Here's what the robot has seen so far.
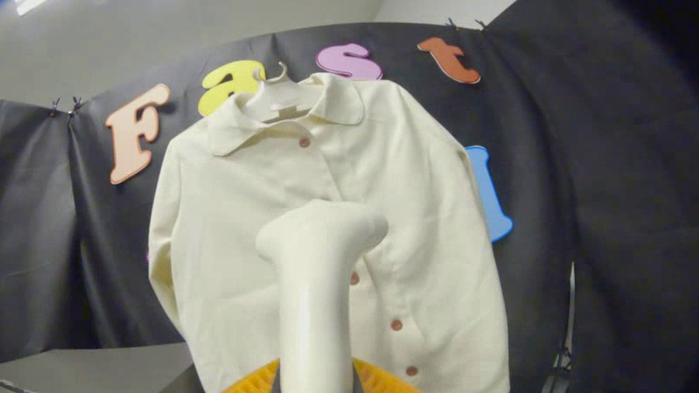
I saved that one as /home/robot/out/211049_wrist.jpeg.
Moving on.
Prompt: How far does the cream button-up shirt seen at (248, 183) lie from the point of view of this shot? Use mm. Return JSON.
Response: {"result_mm": 336}

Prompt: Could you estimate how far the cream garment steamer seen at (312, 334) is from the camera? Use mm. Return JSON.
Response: {"result_mm": 108}

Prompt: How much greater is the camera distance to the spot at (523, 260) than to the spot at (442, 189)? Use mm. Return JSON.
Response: {"result_mm": 308}

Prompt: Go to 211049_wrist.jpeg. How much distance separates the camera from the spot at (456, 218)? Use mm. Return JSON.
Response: {"result_mm": 351}

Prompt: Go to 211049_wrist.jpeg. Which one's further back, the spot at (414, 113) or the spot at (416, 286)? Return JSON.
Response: {"result": "spot at (414, 113)"}

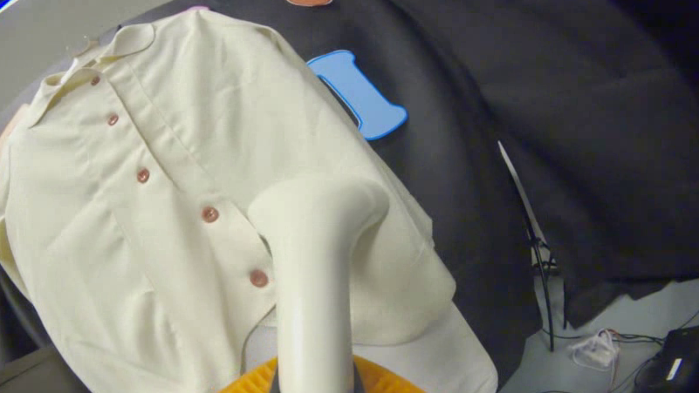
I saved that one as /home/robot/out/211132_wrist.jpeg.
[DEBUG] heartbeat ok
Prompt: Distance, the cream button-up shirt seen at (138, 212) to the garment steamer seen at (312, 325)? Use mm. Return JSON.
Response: {"result_mm": 199}

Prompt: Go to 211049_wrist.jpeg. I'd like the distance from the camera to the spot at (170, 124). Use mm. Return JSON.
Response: {"result_mm": 703}

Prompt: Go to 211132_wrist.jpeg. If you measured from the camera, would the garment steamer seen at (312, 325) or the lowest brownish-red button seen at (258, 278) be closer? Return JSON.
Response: {"result": "garment steamer"}

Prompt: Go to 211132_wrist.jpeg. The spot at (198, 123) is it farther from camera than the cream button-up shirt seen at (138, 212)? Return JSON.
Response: {"result": true}

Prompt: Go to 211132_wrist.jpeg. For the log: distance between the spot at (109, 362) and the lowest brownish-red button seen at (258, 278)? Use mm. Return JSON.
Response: {"result_mm": 184}

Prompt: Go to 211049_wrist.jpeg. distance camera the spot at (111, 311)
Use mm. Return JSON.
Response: {"result_mm": 515}

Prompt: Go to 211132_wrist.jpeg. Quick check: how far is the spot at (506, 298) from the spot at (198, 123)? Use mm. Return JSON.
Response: {"result_mm": 873}

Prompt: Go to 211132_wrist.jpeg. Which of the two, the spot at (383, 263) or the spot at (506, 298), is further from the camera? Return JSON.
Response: {"result": "spot at (506, 298)"}

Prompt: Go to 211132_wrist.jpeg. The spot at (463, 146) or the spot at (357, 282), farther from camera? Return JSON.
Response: {"result": "spot at (463, 146)"}

